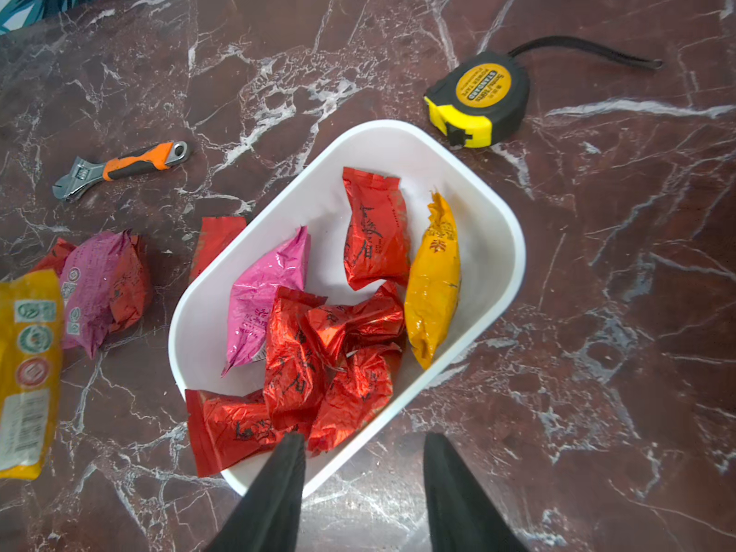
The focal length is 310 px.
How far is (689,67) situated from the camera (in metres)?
0.25

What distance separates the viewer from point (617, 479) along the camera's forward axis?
208 mm

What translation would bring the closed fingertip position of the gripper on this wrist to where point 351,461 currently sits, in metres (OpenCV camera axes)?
(-0.012, 0.087, 0.152)

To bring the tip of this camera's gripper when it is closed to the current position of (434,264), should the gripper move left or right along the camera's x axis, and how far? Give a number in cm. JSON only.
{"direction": "right", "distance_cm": 4.4}

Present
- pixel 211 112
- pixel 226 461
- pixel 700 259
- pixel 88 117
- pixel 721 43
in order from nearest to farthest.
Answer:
pixel 226 461
pixel 700 259
pixel 721 43
pixel 211 112
pixel 88 117

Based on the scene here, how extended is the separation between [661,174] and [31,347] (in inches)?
16.89

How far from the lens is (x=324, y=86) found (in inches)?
13.03

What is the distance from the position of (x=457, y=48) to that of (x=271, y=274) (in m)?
0.27

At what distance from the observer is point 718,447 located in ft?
0.66

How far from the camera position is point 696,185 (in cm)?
23.2

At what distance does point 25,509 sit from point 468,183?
0.51 meters

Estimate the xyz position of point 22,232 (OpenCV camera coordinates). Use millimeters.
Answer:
(-456, -53, 398)

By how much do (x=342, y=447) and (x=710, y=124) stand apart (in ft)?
1.13

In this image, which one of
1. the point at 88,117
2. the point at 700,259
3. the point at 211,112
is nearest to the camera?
the point at 700,259

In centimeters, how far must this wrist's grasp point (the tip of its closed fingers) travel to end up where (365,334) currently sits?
13.6

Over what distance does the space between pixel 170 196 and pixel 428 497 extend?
38.5cm

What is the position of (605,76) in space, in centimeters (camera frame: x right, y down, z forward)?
(20.0, -15.7, 26.4)

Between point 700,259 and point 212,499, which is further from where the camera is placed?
point 212,499

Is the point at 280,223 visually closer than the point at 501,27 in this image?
Yes

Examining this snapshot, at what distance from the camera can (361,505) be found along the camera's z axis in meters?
0.24

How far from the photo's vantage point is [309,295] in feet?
0.81

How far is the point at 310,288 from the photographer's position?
0.28 metres

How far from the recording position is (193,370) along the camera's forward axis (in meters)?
0.23

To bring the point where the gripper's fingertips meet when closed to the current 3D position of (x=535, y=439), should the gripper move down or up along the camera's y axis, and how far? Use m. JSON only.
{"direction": "down", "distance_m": 0.058}

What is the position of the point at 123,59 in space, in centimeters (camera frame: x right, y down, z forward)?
(-34.4, -28.5, 42.4)

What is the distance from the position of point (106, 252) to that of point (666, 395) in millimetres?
495

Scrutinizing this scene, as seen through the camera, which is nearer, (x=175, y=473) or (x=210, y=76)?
(x=175, y=473)
